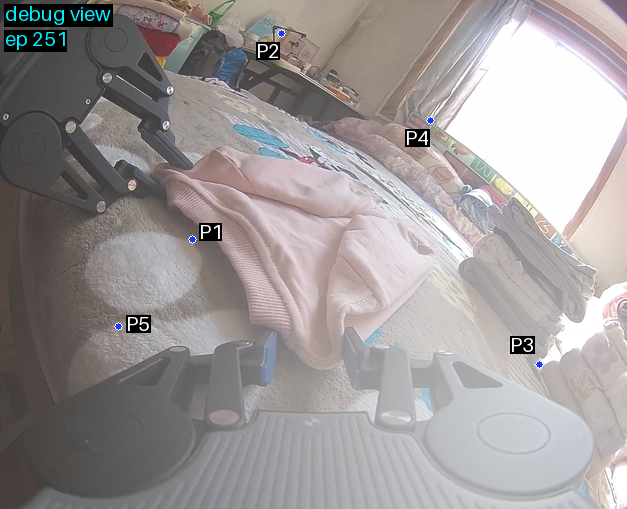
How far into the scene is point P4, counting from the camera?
Roughly 1.657 m.
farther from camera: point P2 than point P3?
Yes.
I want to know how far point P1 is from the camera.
Roughly 0.176 m.
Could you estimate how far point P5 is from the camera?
Roughly 0.109 m.
